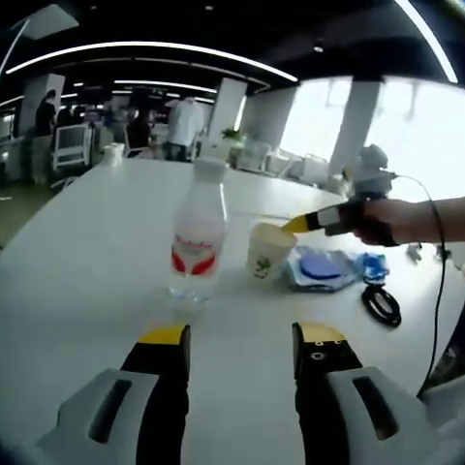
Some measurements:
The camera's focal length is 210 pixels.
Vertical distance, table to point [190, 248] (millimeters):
97
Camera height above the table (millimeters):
204
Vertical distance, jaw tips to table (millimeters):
102
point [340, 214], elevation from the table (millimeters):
146
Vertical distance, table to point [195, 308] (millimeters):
0
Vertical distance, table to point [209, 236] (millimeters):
111
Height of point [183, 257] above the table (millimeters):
83
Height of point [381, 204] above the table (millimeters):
182
